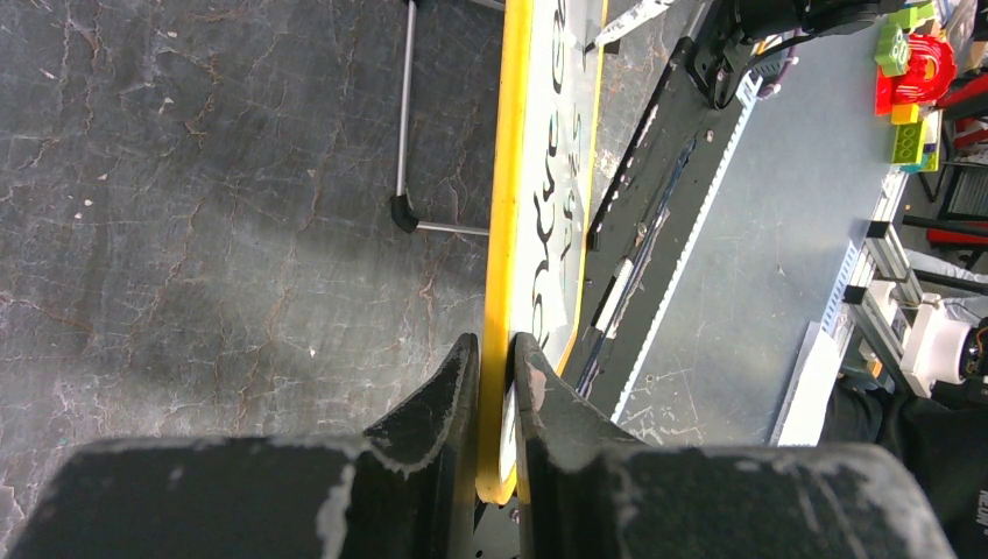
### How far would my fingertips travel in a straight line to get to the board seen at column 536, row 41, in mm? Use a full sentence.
The straight-line distance between the gripper tips and the board seen at column 536, row 41 is 82 mm.

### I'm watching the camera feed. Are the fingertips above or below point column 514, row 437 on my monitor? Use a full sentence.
The fingertips appear above point column 514, row 437 in the frame.

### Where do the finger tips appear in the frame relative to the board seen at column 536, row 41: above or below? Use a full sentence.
In the frame, the finger tips are below the board seen at column 536, row 41.

